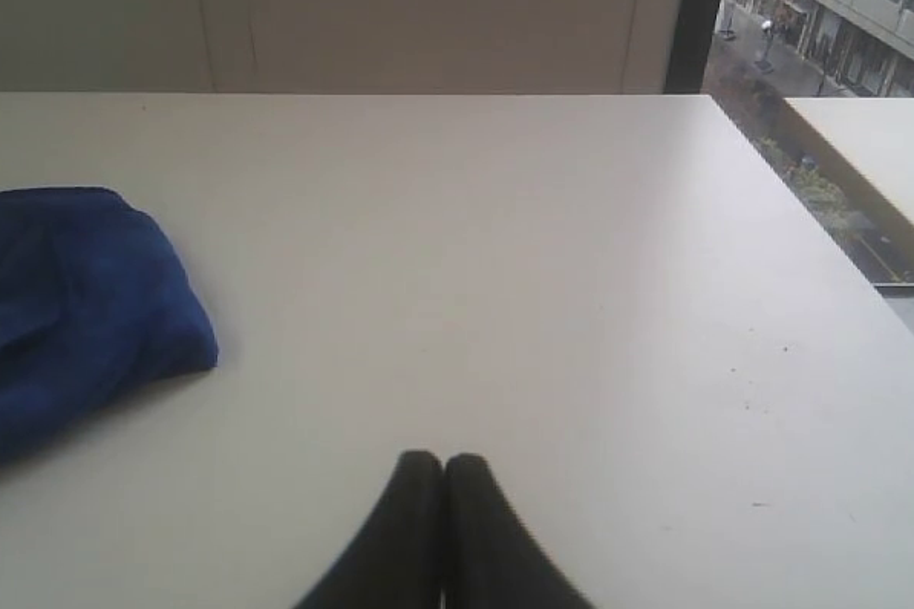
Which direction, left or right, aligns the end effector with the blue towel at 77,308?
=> left
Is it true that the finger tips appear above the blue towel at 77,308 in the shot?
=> no
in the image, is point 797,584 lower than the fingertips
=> yes
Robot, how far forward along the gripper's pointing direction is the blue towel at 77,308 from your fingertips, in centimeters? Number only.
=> 25.7
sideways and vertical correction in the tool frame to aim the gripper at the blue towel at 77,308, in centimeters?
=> left by 17.8, down by 6.0
